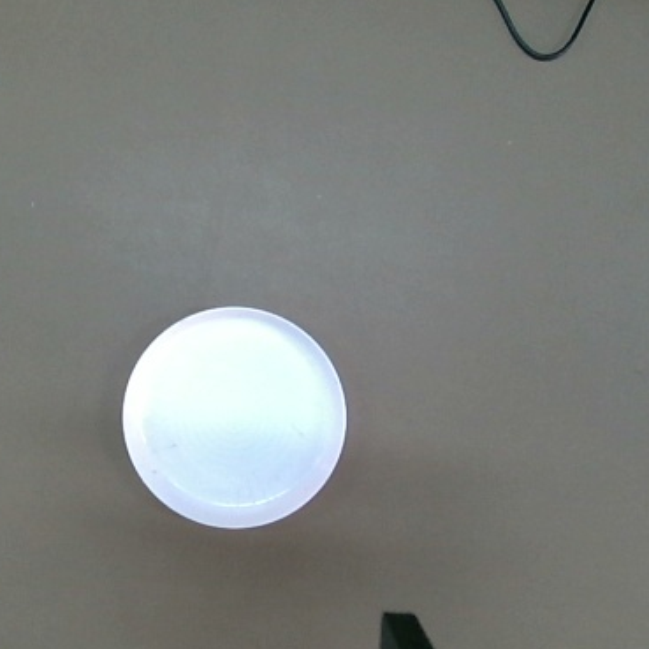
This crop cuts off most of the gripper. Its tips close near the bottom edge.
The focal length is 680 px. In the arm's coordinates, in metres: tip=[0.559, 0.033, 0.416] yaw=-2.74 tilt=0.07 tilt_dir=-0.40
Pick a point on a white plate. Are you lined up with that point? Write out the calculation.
White plate: at (233, 417)
Going straight down, the gripper lands at: (238, 419)
Offset right in the picture ≈ -0.005 m
Offset up in the picture ≈ 0.002 m
Picture right, in the arm's axes = (cos(yaw), sin(yaw)) = (cos(-2.74), sin(-2.74)) = (-0.920, -0.391)
Picture up, in the arm's axes = (-sin(yaw), cos(yaw)) = (0.391, -0.920)
Move = offset right · picture right + offset up · picture up = -0.005 · (-0.920, -0.391) + 0.002 · (0.391, -0.920) = (0.005, 0.000) m
Target = tip + move = (0.559, 0.033) + (0.005, 0.000) = (0.564, 0.033) m
Length of the move = √(0.005² + 0.000²) = 0.005 m
Lined up (within 0.02 m)? 0.005 < 0.02, so yes
